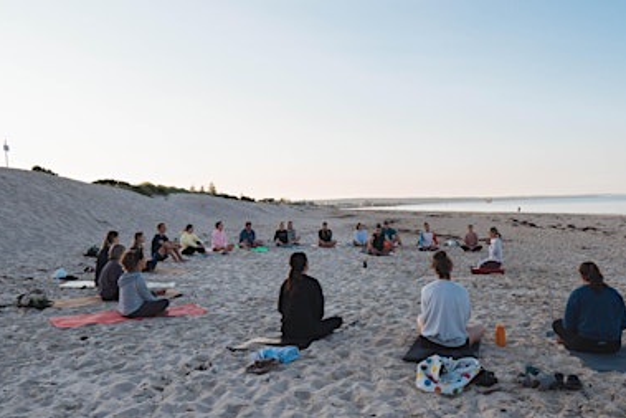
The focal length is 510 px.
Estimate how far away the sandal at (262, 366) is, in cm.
599.6
